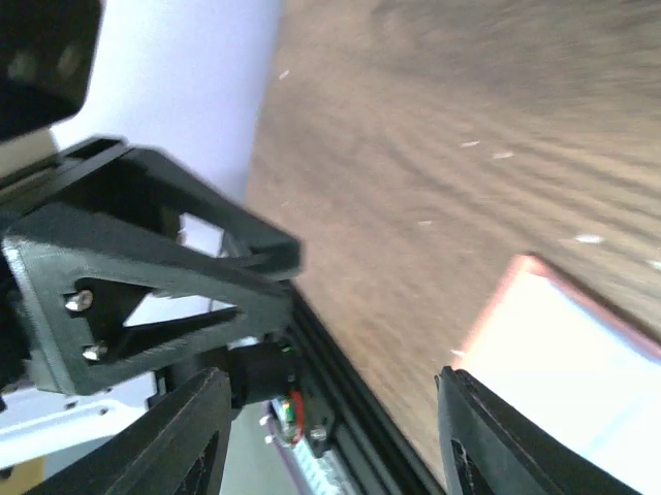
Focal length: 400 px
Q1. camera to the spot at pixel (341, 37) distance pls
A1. approximately 379 mm

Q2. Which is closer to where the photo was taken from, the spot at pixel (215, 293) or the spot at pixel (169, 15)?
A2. the spot at pixel (215, 293)

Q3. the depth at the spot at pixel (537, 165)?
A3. approximately 218 mm

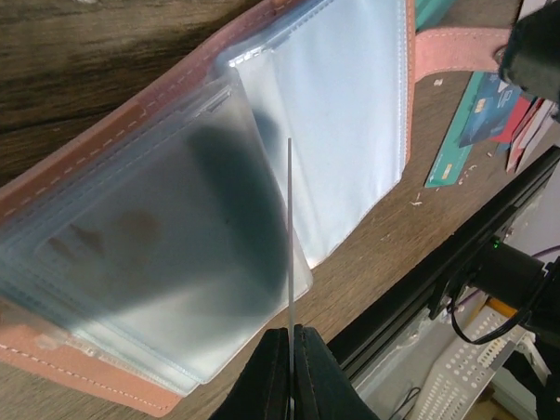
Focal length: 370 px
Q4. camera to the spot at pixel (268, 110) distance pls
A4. approximately 96 mm

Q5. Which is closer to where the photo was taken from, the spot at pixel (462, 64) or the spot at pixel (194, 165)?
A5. the spot at pixel (194, 165)

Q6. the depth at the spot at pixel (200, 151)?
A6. approximately 84 mm

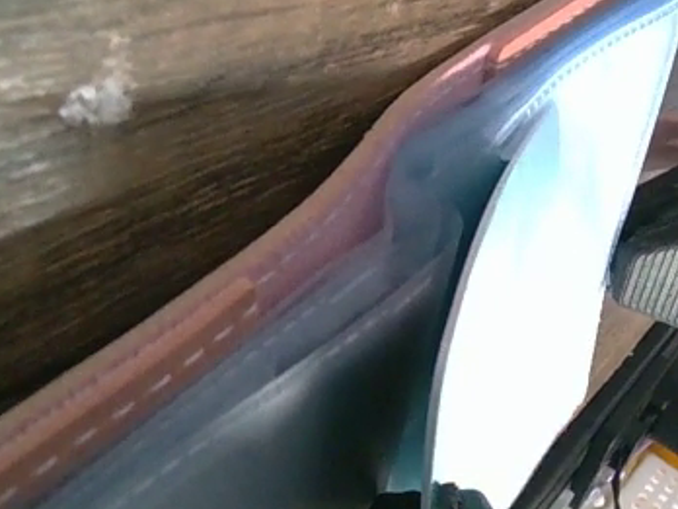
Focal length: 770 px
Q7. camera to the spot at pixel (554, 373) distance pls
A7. approximately 140 mm

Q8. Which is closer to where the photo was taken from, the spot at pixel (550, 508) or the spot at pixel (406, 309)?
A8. the spot at pixel (406, 309)

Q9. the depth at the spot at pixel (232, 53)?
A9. approximately 58 mm

